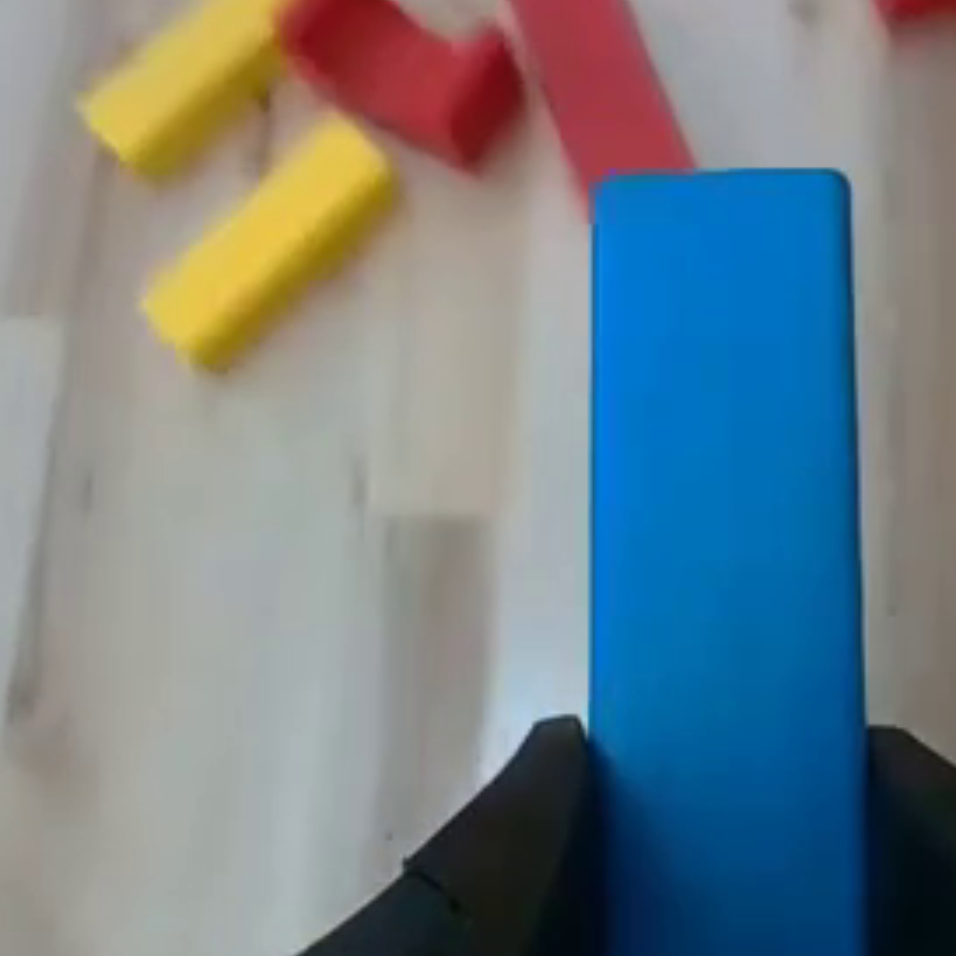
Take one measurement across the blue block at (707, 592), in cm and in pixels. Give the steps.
True size ~ 2.3 cm
Edges: (595, 594), (861, 590)
Size in pixels = sqrt((861 - 595)**2 + (594 - 590)**2) = 266 px
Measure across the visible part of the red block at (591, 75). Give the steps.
True size ~ 2.8 cm
Edges: (546, 93), (644, 56)
Size in pixels = sqrt((644 - 546)**2 + (93 - 56)**2) = 105 px
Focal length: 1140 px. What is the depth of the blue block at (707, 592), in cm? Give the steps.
Depth = focal length * true size / size in pixels = 1140 * 2.3 / 266 = 9.9 cm
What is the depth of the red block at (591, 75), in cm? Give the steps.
Depth = focal length * true size / size in pixels = 1140 * 2.8 / 105 = 30.4 cm
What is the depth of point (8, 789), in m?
0.295
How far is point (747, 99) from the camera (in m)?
0.308
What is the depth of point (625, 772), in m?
0.098
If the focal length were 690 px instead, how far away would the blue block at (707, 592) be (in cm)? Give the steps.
Depth = focal length * true size / size in pixels = 690 * 2.3 / 266 = 6.0 cm
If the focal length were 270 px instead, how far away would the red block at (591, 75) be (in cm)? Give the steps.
Depth = focal length * true size / size in pixels = 270 * 2.8 / 105 = 7.2 cm
